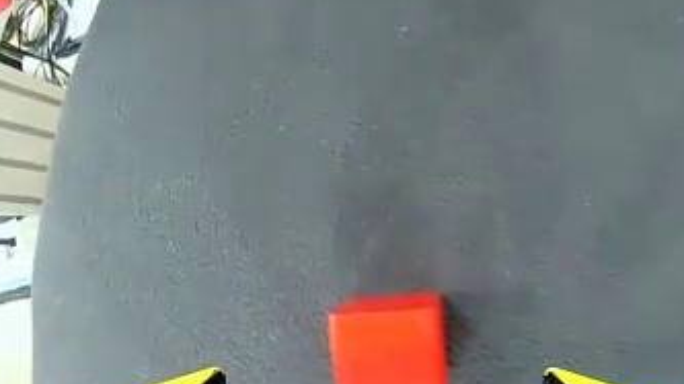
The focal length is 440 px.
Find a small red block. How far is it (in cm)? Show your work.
Location: (389, 339)
Endpoints: (332, 357), (445, 353)
Apparent size = sqrt((445 - 332)^2 + (357 - 353)^2) = 113 px
Actual size: about 2.9 cm
Distance from the camera = focal length * actual size / apparent size = 440 * 2.9 / 113 = 11.3 cm
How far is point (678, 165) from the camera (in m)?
0.13
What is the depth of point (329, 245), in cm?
14.0
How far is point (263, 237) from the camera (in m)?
0.14
